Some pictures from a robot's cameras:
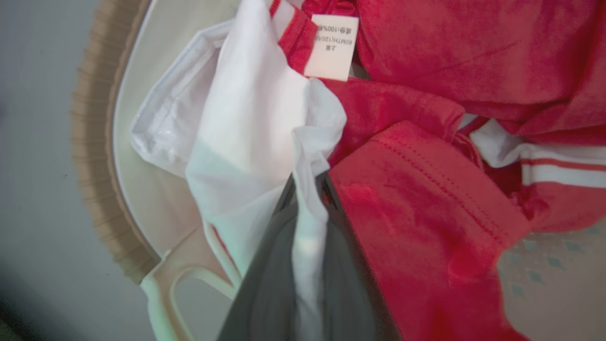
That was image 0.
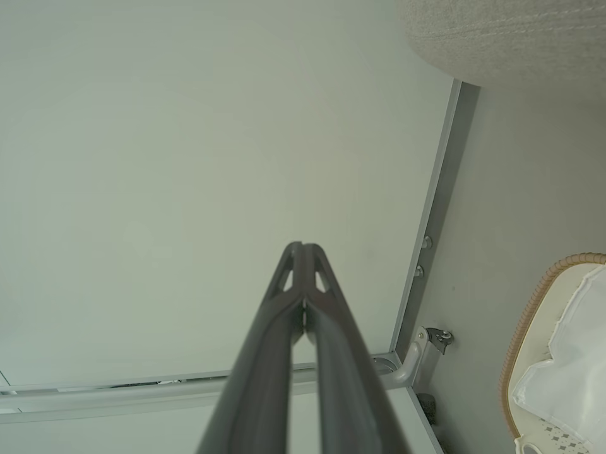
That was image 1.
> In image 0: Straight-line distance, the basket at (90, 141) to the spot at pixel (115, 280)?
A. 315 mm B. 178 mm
A.
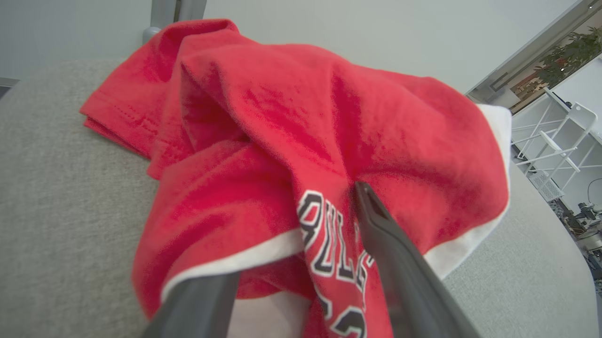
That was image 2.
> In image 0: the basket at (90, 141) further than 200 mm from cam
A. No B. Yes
A.
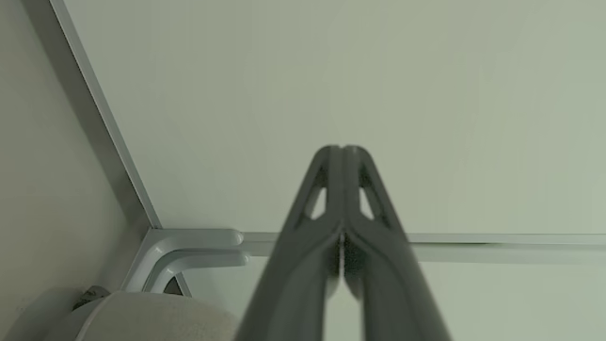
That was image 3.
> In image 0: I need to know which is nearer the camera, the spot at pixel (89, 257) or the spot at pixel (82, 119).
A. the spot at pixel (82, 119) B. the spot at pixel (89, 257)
A.
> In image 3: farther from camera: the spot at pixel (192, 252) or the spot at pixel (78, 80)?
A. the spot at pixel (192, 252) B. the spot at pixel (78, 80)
A.
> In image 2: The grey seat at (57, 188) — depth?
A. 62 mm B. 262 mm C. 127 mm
C.
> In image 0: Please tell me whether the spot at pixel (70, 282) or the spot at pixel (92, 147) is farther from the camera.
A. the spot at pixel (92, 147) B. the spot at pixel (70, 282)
B.
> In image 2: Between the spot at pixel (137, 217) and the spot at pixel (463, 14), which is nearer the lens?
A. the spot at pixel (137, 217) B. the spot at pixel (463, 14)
A.
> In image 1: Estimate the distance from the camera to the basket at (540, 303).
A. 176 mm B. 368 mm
B.
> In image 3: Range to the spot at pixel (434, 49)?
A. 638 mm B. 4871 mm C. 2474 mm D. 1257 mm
A.
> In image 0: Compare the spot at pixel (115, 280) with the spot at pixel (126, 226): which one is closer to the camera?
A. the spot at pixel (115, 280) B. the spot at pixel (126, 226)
B.
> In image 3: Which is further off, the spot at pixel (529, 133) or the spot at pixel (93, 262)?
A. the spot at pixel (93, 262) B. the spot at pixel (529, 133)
A.
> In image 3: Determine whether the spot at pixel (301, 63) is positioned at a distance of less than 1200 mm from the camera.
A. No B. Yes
B.
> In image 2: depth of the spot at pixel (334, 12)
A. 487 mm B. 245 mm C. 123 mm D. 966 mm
A.
